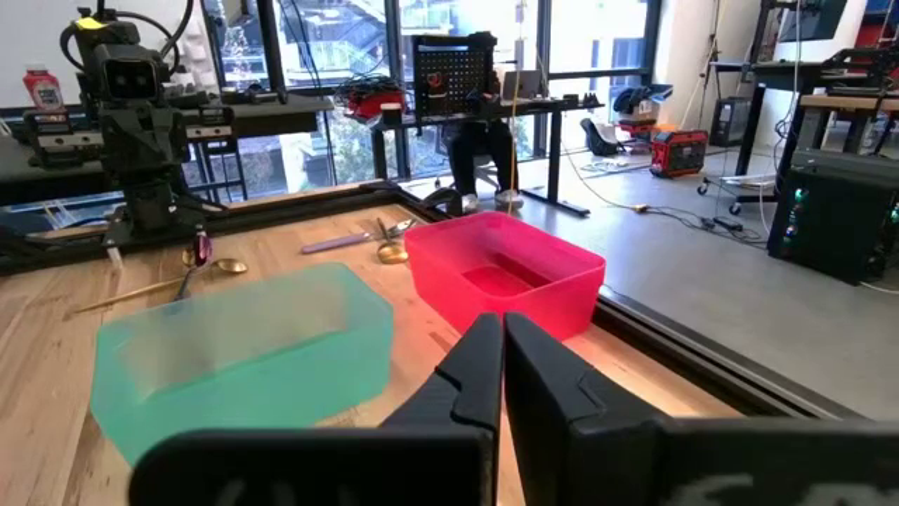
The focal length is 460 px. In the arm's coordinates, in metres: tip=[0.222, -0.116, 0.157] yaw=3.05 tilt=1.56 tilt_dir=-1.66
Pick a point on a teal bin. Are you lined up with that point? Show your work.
Teal bin: at (201, 360)
Spot straight below the gripper: below the image
Offset right in the image ≈ -0.219 m
Offset up in the image ≈ 0.212 m
Image right, in the arm's axes = (cos(yaw), sin(yaw)) = (cos(3.05), sin(3.05)) = (-0.996, 0.091)
Image up, in the arm's axes = (-sin(yaw), cos(yaw)) = (-0.091, -0.996)
Move = offset right · image right + offset up · image up = -0.219 · (-0.996, 0.091) + 0.212 · (-0.091, -0.996) = (0.199, -0.231) m
Goal = tip + move = (0.222, -0.116) + (0.199, -0.231) = (0.421, -0.347) m
Distance to move = √(0.199² + (-0.231)²) = 0.305 m
Lined up (within 0.02 m)? 0.305 ≥ 0.02, so no
